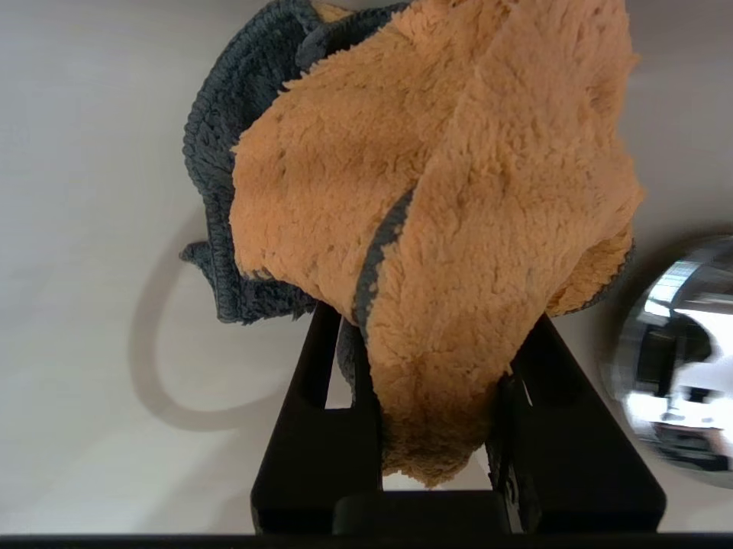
**In terms of distance to the camera, which is greater: the point at (x=36, y=331) or the point at (x=294, y=24)? Format: JSON**
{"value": "point at (x=36, y=331)"}

**What's the range from the camera to the point at (x=56, y=229)? [inches] Format: JSON**
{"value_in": 5.4}

**Not the pixel distance, the real one: how far is the point at (x=36, y=331) from the point at (x=294, y=24)? [inches] Format: JSON**
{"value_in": 4.4}

**How far does the camera sit from the point at (x=149, y=255)? [inches] Format: JSON**
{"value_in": 5.5}

**What's the camera's distance to the point at (x=606, y=332)? [inches] Format: JSON**
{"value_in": 5.3}

